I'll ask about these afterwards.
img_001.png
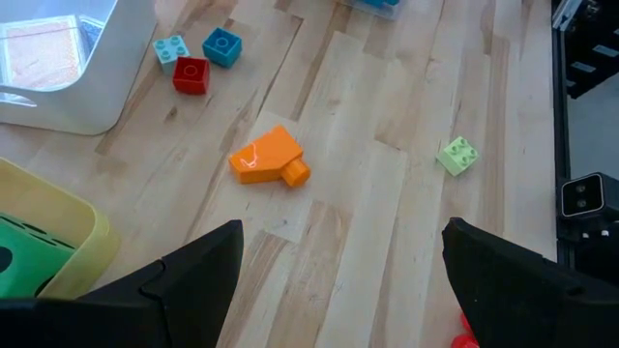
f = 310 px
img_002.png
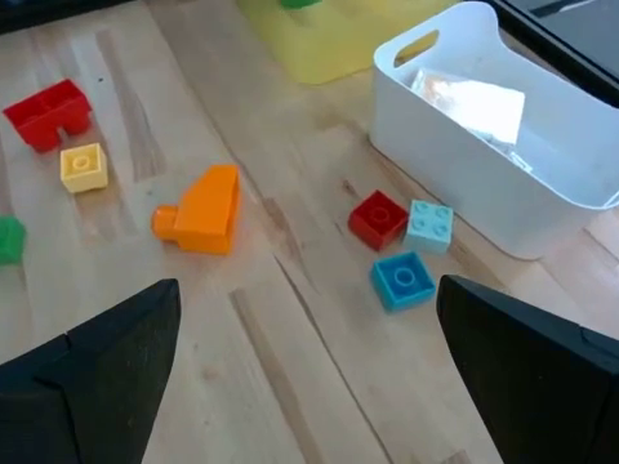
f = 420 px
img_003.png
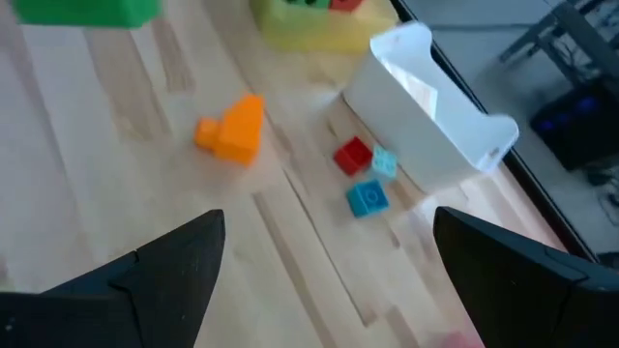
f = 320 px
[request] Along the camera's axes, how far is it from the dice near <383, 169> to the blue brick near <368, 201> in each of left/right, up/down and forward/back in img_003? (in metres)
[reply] 0.022 metres left, 0.033 metres down, 0.031 metres back.
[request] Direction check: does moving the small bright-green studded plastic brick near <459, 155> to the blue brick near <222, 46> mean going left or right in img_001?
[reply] Left.
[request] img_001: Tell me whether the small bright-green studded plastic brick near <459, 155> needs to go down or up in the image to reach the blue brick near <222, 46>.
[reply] Up.
